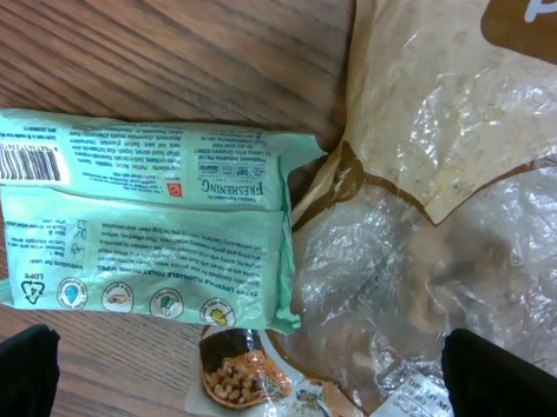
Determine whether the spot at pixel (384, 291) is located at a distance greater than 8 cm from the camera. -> Yes.
